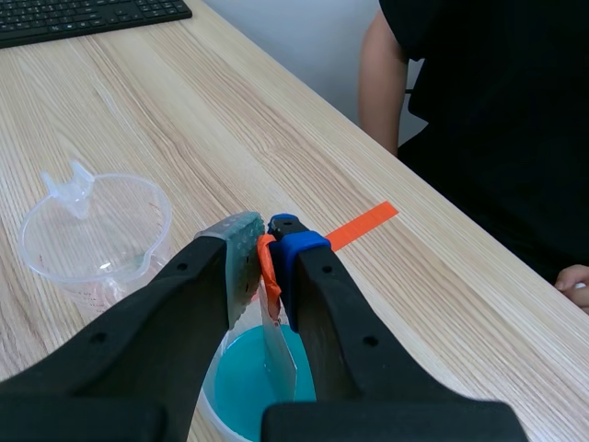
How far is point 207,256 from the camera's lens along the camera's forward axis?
9.3 centimetres

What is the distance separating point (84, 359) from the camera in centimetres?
5.7

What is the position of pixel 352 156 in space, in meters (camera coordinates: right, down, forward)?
(0.064, -0.077, 0.442)

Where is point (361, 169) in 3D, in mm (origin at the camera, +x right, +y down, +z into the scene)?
(72, -58, 428)

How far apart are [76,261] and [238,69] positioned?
1.200 ft

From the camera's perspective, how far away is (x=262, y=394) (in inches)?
9.55

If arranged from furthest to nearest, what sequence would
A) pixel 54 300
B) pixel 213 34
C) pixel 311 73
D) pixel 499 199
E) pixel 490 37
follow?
pixel 311 73 → pixel 213 34 → pixel 499 199 → pixel 490 37 → pixel 54 300

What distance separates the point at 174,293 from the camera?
0.251 feet

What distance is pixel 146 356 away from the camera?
0.220 ft

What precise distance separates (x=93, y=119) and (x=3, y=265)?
204mm

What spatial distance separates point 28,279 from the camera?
0.980ft

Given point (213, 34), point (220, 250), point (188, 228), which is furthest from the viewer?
point (213, 34)

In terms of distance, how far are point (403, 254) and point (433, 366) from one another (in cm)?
10.9

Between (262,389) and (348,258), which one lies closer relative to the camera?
(262,389)

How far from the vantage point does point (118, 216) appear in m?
0.297

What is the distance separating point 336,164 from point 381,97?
0.877ft

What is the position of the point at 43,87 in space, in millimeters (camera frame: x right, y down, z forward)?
(-330, -170, 458)

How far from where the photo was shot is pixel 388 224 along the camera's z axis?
381 millimetres

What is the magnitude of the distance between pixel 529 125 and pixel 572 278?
220 mm

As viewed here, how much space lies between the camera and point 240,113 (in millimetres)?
469

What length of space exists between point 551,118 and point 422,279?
0.310 m

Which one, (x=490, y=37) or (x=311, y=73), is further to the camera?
(x=311, y=73)

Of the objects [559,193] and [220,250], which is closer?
[220,250]
